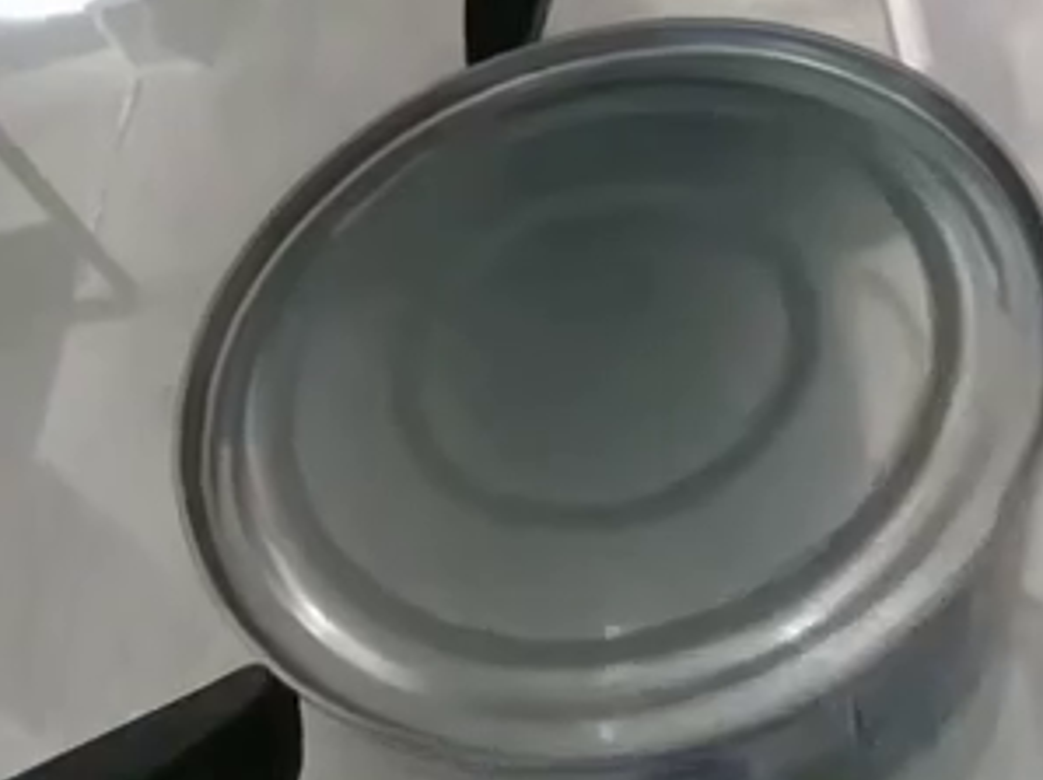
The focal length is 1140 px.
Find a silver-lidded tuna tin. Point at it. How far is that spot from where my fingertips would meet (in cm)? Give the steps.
Where the fingertips would meet: at (720, 711), depth ≈ 11.0 cm
Silver-lidded tuna tin: at (561, 239), depth ≈ 10.5 cm
Ahead = object depth - fingertip depth = 10.5 - 11.0 = -0.5 cm
Right of the fingertips ≈ -1.5 cm
Down from the fingertips ≈ -4.4 cm
Straight-line distance = √(ahead² + right² + down²) = √((-0.5)² + (-1.5)² + (-4.4)²) = 4.7 cm
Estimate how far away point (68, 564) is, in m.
0.14
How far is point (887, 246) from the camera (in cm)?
9.7
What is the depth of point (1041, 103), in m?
0.14
